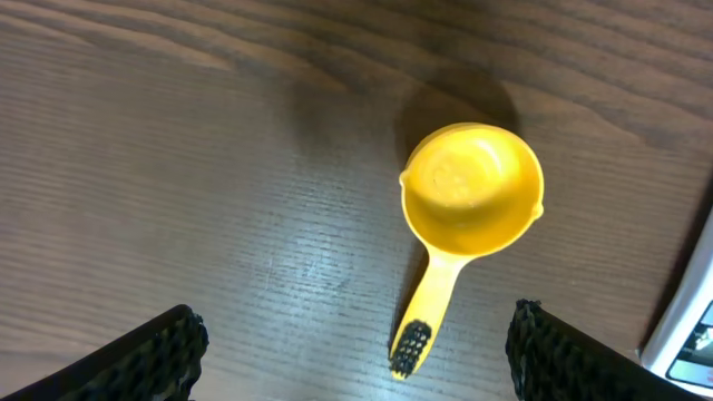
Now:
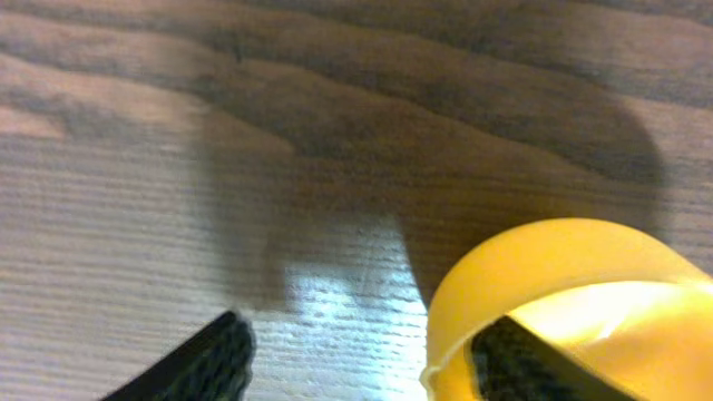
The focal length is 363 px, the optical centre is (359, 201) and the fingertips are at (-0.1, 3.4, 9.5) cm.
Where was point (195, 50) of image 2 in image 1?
[308, 38]
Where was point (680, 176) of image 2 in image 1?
[525, 120]
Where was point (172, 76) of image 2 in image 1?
[295, 49]
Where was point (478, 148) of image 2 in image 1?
[432, 97]
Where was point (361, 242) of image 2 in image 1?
[374, 139]
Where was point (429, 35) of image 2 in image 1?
[415, 42]
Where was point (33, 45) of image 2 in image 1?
[233, 28]
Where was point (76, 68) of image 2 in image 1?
[249, 40]
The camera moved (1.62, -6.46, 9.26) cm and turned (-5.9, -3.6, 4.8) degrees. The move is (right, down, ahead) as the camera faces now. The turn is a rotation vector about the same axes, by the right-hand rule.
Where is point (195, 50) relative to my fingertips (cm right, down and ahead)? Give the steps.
Match in image 1: (308, 38)
Lens distortion: small
With the camera's turn undone = (308, 38) rotated by (5.9, 3.6, -4.8) degrees = (313, -3)
Parallax in x = 313 - 195 = 118 px
Pixels from centre = 313 - 359 = -46 px
Depth = (focal length * move right - pixels from centre * move ahead) / parallax = (363 * 1.62 - (-46) * 9.26) / 118 = (588.06 - (-425.96)) / 118 = 1014.02 / 118 = 8.6 cm
Right of the camera = (x - centre x) * depth / focal length = (195 - 359) * 8.6 / 363 = -3.9 cm
Down from the camera = (y - centre y) * depth / focal length = (50 - 201) * 8.6 / 363 = -3.6 cm
Offset = (right, down, depth) - fingertips = (-3.9, -3.6, 8.6) - (-0.1, 3.4, 9.5) = (-3.8, -7.0, -0.9) cm
Between the fingers? no
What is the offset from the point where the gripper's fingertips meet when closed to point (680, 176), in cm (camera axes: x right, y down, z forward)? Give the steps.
Match in image 1: (525, 120)
Lens distortion: small
With the camera's turn undone = (525, 120) rotated by (5.9, 3.6, -4.8) degrees = (550, 61)
Parallax in x = 550 - 680 = -130 px
Pixels from centre = 550 - 359 = 191 px
Depth = (focal length * move right - pixels from centre * move ahead) / parallax = (363 * 1.62 - 191 * 9.26) / (-130) = (588.06 - 1768.66) / (-130) = -1180.6 / (-130) = 9.1 cm
Right of the camera = (x - centre x) * depth / focal length = (680 - 359) * 9.1 / 363 = 8.0 cm
Down from the camera = (y - centre y) * depth / focal length = (176 - 201) * 9.1 / 363 = -0.6 cm
Offset = (right, down, depth) - fingertips = (8.0, -0.6, 9.1) - (-0.1, 3.4, 9.5) = (8.1, -4.0, -0.4) cm
Between the fingers? no
